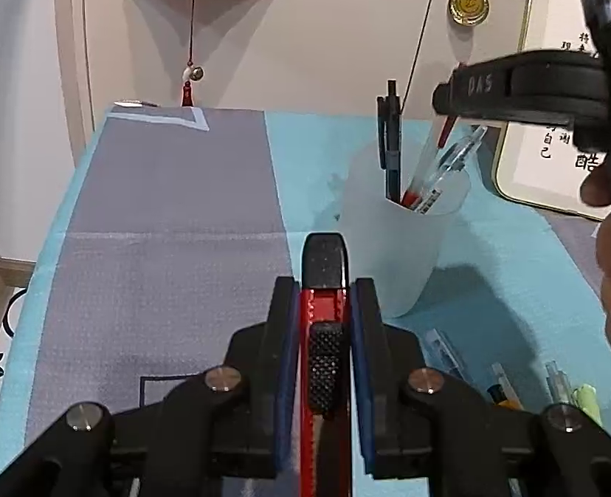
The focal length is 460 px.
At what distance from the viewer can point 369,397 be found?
83 millimetres

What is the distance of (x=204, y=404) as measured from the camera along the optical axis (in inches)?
3.06

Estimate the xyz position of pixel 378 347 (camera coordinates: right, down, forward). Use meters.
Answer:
(0.016, 0.022, 0.096)

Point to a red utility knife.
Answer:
(326,433)

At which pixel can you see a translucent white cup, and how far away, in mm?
(401, 235), 249 mm

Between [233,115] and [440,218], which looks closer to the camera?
[440,218]

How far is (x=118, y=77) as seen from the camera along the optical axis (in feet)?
2.054

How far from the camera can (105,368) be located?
0.241 m

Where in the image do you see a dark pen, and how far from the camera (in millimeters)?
(392, 138), 271 millimeters

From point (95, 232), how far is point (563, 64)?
31.2 cm

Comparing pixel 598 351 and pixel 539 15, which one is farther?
pixel 539 15

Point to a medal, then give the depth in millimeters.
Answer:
(469, 6), 578 millimeters

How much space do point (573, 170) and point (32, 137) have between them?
750 mm

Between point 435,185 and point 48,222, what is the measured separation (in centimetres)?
73.2

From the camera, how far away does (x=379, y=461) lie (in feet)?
0.238

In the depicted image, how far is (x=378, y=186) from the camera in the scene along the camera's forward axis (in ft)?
0.925

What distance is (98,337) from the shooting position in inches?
9.98

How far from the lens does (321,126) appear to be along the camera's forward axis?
466mm

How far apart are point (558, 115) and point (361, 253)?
0.168m

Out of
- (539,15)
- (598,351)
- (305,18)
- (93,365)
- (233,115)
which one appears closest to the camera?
(93,365)

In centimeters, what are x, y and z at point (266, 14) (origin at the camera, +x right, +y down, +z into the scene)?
(-6.0, -33.1, 58.3)
